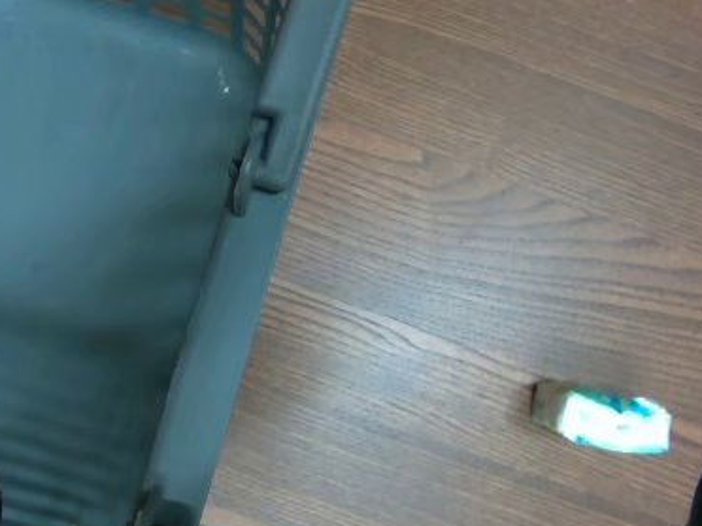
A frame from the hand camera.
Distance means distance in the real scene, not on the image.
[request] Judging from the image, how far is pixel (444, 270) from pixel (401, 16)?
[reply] 19.2 centimetres
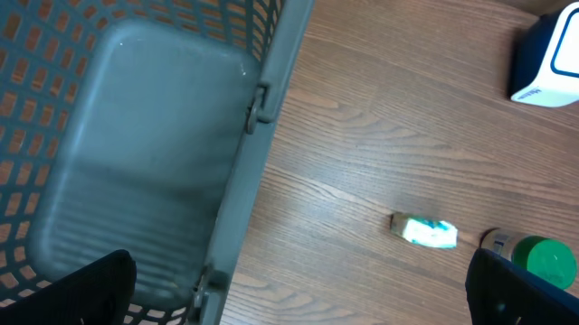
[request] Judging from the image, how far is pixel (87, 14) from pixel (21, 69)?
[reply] 10.4 centimetres
